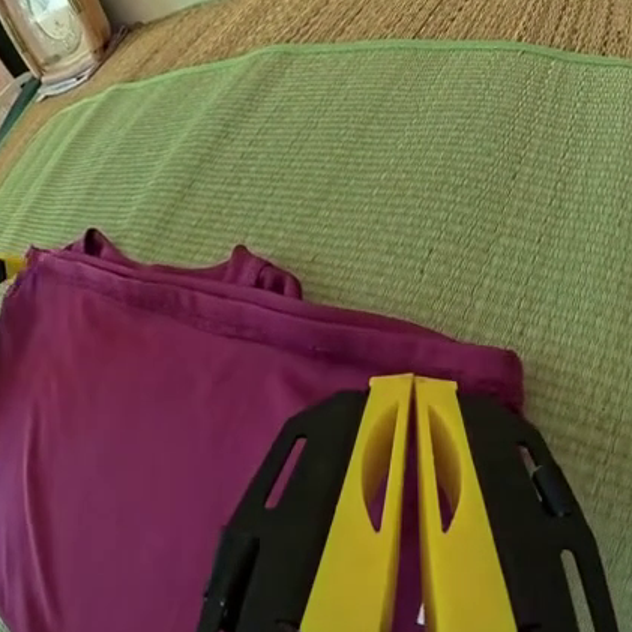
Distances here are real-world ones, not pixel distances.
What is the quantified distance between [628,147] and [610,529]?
240 mm

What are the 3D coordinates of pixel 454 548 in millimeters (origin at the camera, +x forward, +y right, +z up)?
(63, 23, -41)

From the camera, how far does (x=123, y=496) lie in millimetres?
262

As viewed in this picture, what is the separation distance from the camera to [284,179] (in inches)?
13.18

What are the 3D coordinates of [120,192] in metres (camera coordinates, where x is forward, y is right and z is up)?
(0.453, -0.221, 0.140)

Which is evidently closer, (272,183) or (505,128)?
(505,128)

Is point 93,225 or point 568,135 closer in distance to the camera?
point 568,135

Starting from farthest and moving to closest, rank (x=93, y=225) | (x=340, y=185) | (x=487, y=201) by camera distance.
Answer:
(x=93, y=225) → (x=340, y=185) → (x=487, y=201)

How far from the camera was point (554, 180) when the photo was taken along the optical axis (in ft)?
0.776

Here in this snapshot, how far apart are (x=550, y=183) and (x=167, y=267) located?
0.286 metres

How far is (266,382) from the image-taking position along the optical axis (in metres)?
0.251

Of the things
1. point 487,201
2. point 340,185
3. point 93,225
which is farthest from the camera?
point 93,225

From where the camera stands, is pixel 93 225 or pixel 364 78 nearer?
pixel 364 78

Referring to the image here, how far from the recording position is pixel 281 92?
0.403 meters

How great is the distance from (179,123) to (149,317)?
0.865 ft

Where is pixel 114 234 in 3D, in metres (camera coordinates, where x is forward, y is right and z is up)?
(0.414, -0.205, 0.086)

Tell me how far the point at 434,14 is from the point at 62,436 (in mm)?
527

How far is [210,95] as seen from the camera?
0.464 metres

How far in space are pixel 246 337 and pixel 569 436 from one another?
0.197 m

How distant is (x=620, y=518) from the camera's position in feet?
0.457

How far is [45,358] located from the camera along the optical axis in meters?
0.376

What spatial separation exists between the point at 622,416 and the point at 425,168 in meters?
0.202

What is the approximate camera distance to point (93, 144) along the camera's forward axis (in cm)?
56.8
